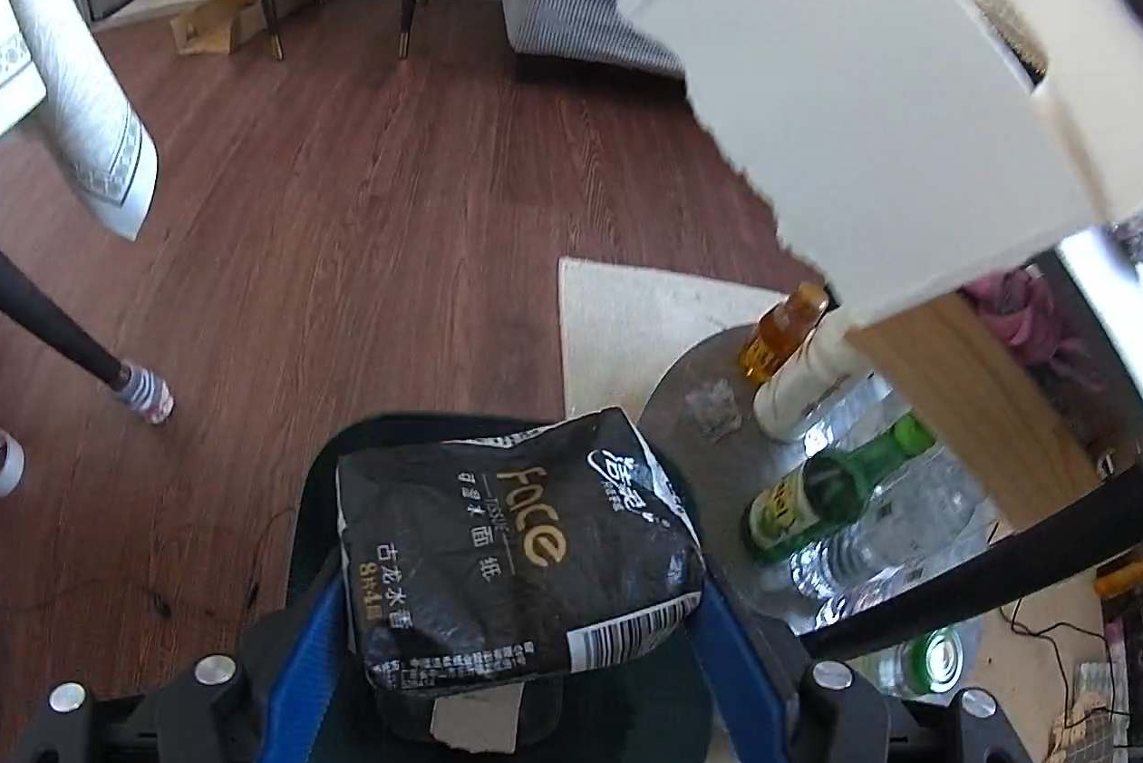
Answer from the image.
For a two-finger grasp, how wide is the package at pixel (527, 553)?
A. 6.8cm B. 1.5cm C. 3.2cm D. 0.7cm
A
what is distance of the package at pixel (527, 553) to the camera
A. 10.3cm B. 14.4cm
A
